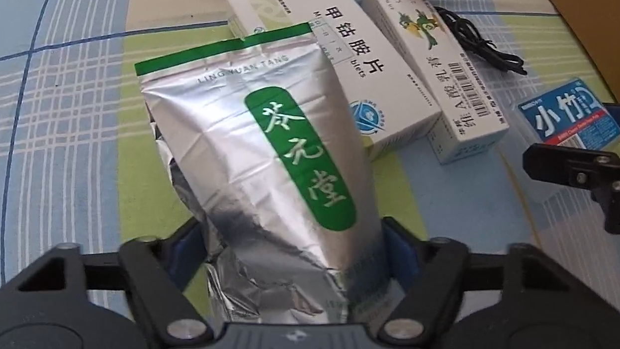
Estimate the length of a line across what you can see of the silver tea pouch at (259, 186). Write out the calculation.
Real size ~ 6.2 cm
Edges: (197, 207), (364, 152)
Size in the image = sqrt((364 - 197)**2 + (207 - 152)**2) = 176 px
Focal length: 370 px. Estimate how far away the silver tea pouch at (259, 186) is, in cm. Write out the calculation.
Distance from the camera = focal length * real size / size in the image = 370 * 6.2 / 176 = 13.0 cm
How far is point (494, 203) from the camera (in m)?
0.186
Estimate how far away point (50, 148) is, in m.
0.173
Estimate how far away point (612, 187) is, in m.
0.109
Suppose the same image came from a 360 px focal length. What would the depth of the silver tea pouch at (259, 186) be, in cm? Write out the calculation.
Distance from the camera = focal length * real size / size in the image = 360 * 6.2 / 176 = 12.7 cm
